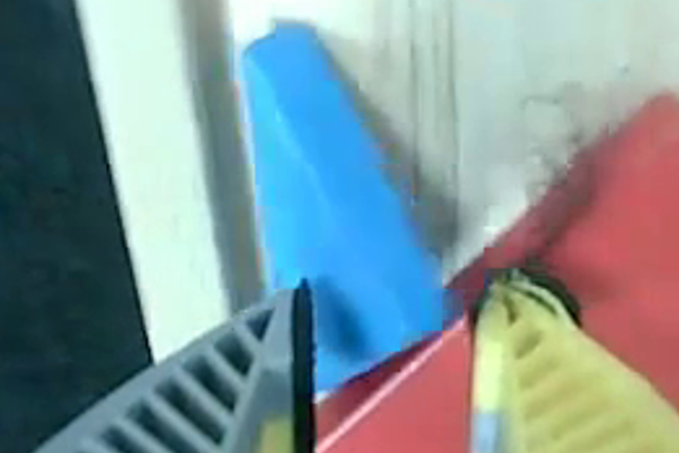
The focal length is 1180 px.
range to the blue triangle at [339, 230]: 12 centimetres
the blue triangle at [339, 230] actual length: 4 centimetres
